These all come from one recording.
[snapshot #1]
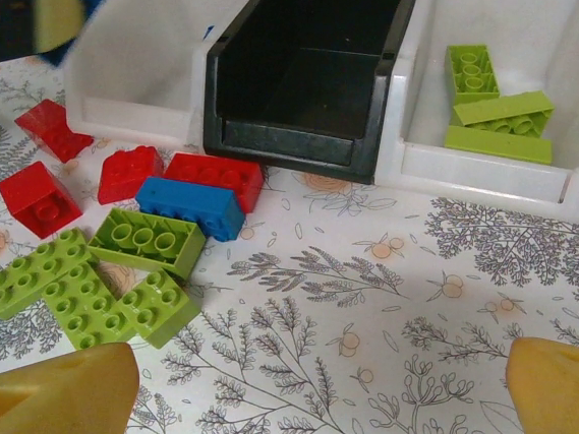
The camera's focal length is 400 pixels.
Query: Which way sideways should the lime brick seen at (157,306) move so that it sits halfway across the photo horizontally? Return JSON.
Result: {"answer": "right"}
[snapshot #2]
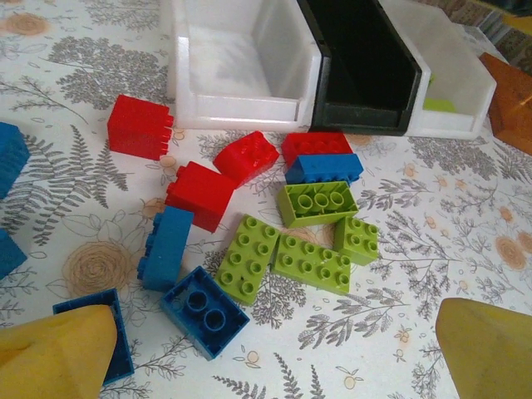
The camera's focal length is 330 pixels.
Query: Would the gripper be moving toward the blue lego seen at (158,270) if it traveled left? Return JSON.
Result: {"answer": true}
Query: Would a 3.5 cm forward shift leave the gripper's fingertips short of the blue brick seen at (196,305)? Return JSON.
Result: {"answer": true}
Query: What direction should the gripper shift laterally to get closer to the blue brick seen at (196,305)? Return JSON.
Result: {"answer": "left"}
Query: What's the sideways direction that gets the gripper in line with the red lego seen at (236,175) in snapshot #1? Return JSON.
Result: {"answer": "left"}
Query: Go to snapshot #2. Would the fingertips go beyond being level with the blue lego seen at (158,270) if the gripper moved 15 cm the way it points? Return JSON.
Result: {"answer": true}
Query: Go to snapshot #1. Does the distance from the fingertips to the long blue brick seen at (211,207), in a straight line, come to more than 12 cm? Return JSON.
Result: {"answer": true}
